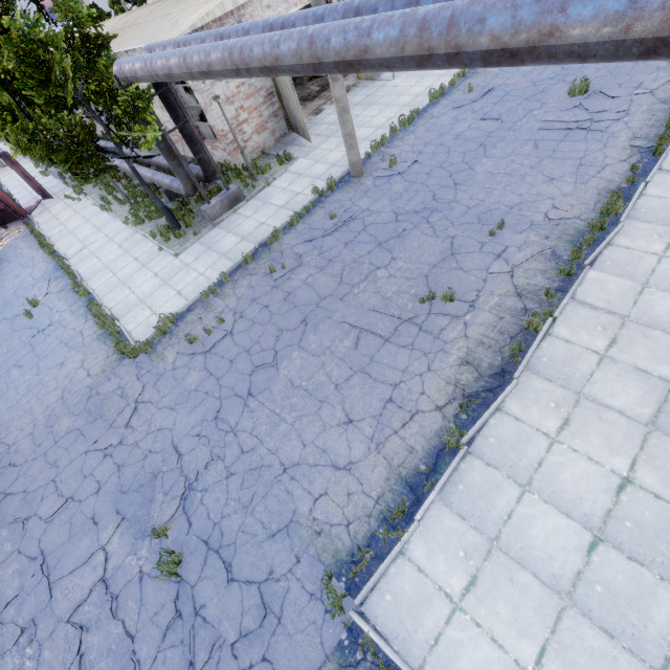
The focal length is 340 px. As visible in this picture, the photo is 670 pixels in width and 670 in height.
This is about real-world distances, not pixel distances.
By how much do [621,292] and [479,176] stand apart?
572 centimetres

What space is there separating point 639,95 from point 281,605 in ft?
55.7

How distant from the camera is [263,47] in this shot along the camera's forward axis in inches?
215

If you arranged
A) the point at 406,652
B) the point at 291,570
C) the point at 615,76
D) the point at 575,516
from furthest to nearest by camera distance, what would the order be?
1. the point at 615,76
2. the point at 291,570
3. the point at 575,516
4. the point at 406,652

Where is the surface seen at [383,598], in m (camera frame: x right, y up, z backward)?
(0.73, -3.96, -5.04)

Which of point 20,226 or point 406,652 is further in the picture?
point 20,226

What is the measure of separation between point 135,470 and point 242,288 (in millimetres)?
5644

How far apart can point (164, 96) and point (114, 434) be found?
11.0m

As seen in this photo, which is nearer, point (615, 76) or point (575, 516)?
point (575, 516)

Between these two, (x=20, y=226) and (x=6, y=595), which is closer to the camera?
(x=6, y=595)

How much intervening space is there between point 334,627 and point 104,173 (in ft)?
46.3

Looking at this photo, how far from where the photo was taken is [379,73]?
18.1 meters

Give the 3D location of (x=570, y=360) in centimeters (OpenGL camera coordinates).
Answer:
(448, -49, -638)

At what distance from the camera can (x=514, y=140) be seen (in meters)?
11.2

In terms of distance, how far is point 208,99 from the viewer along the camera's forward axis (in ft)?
46.1

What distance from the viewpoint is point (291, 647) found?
4.99 meters

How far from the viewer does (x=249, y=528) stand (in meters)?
6.17

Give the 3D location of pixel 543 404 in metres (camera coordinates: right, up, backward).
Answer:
(3.76, -1.25, -6.04)

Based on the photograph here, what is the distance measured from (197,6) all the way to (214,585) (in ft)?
66.3

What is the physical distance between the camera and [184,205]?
1452 cm

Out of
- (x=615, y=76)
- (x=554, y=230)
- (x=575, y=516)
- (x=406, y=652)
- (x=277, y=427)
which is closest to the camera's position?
(x=406, y=652)

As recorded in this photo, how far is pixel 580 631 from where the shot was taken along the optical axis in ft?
14.1

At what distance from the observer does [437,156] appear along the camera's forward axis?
12000 mm
